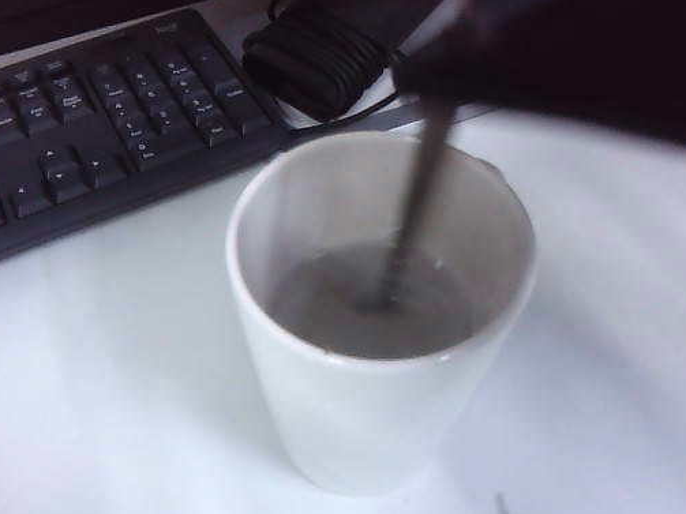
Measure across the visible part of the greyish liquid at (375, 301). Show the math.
Physical size ≈ 6.7 cm
Endpoints: (272, 301), (468, 301)
Apparent size = 468 - 272 = 196 px
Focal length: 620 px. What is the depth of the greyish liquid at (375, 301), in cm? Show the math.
Depth = focal length · physical size / apparent size = 620 · 6.7 / 196 = 21.2 cm
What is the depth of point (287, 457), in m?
0.260
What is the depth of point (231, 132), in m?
0.332
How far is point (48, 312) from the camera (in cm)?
30.1
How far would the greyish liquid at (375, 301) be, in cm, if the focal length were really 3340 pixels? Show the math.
Depth = focal length · physical size / apparent size = 3340 · 6.7 / 196 = 114.2 cm
